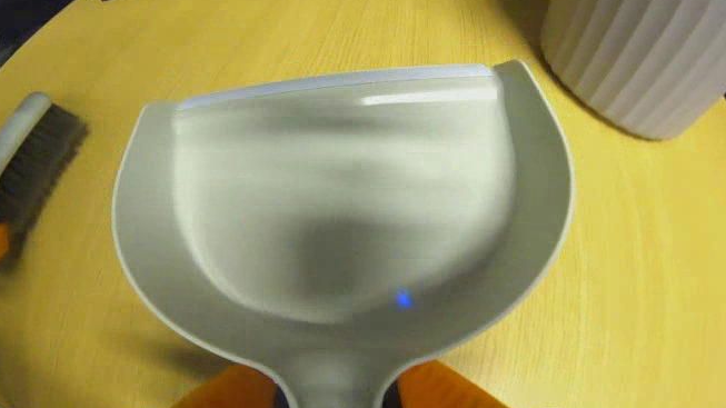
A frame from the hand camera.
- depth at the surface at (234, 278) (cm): 15.4
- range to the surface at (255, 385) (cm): 10.3
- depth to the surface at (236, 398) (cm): 9.3
